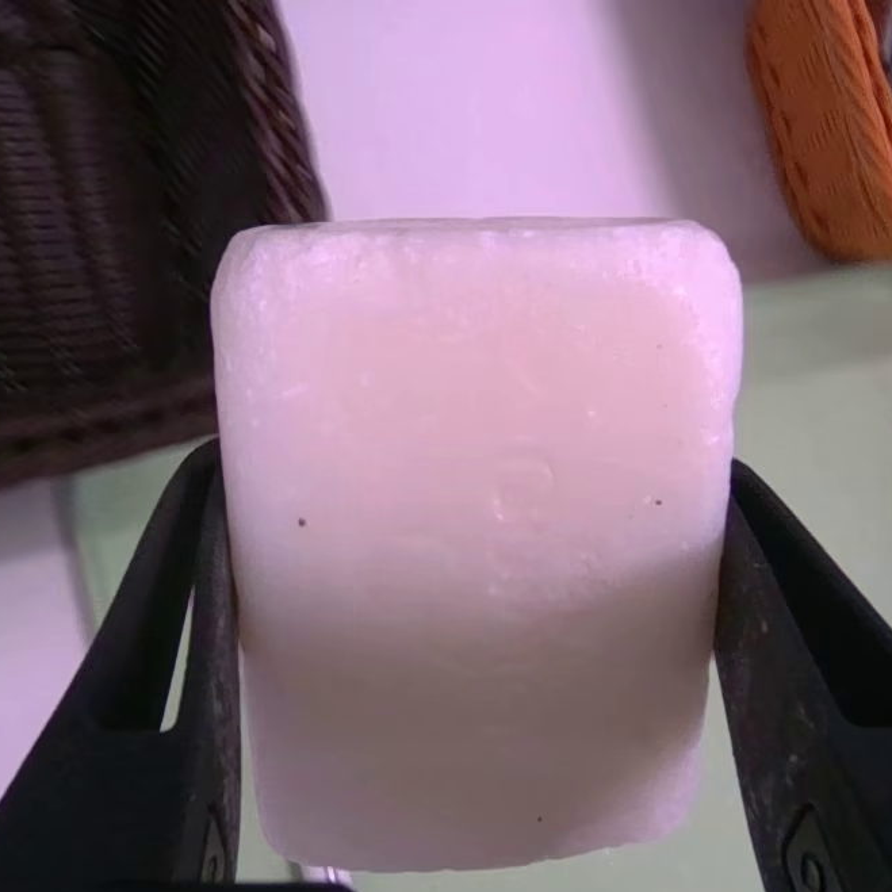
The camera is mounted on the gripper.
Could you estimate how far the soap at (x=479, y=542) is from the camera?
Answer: Looks like 4.3 in.
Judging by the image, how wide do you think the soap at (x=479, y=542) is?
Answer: Probably around 2.5 in.
